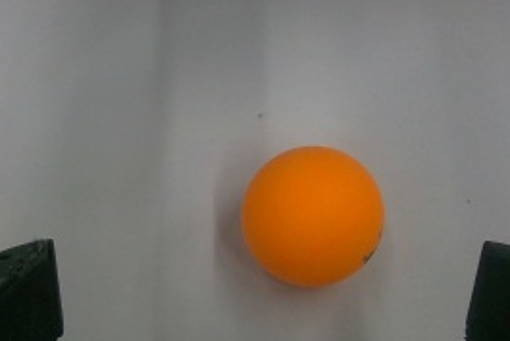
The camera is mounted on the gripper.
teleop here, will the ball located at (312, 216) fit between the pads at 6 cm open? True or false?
true
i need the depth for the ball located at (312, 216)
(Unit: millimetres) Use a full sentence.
The z-distance from the camera to the ball located at (312, 216) is 107 mm.
